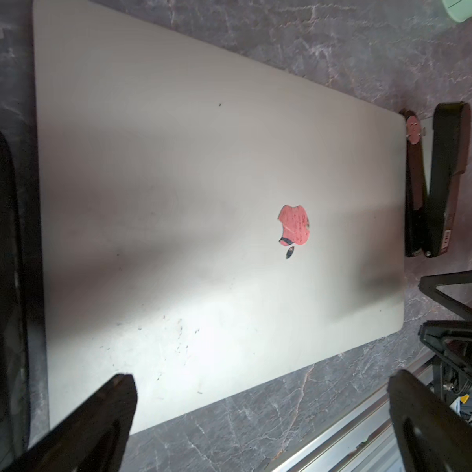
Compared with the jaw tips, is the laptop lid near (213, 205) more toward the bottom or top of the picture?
top
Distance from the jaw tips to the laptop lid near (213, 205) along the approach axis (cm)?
9.6 centimetres
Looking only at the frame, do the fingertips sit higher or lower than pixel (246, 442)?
higher
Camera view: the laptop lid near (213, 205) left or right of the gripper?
left
